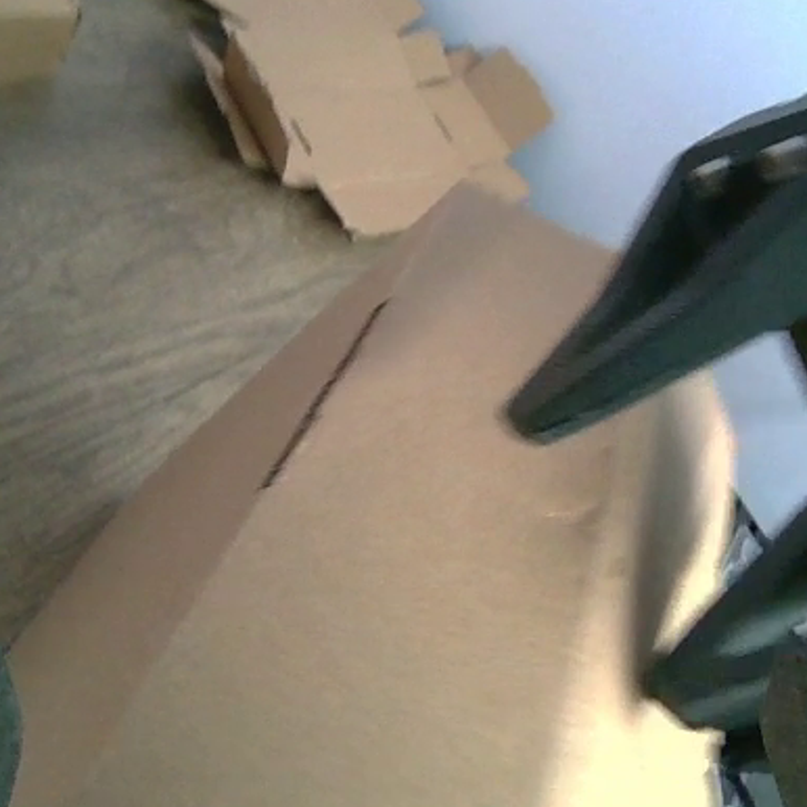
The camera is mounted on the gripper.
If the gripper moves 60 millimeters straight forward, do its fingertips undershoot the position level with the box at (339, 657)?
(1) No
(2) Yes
(1)

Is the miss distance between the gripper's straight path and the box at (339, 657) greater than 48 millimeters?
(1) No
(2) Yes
(1)

